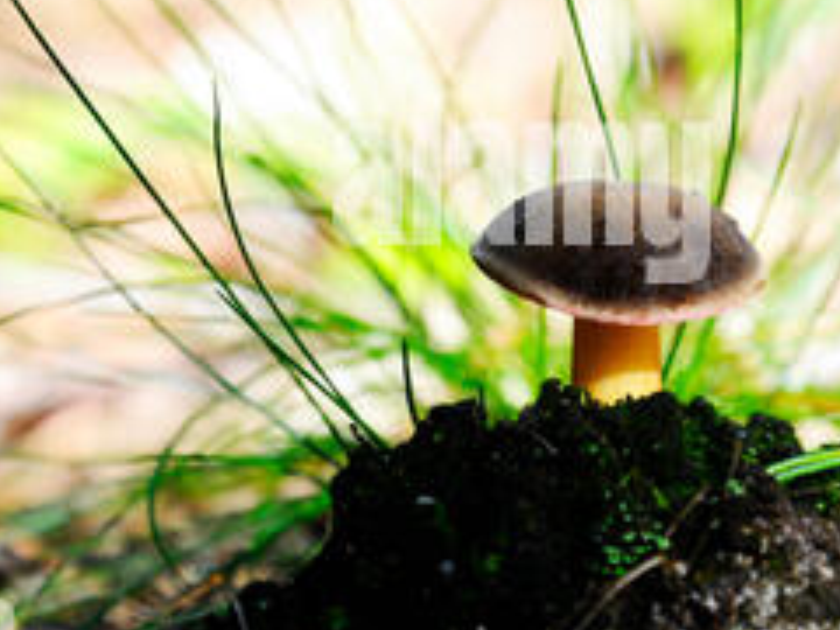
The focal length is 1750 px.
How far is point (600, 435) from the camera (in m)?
0.296
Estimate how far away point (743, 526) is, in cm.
28.7
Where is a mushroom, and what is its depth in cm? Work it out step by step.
Location: (621, 271)
Endpoints: (474, 250), (754, 292)
Size in pixels = √((754 - 474)² + (292 - 250)²) = 283 px
True size ≈ 5.0 cm
Depth = focal length · true size / size in pixels = 1750 · 5.0 / 283 = 30.9 cm
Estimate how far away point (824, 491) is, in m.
0.304
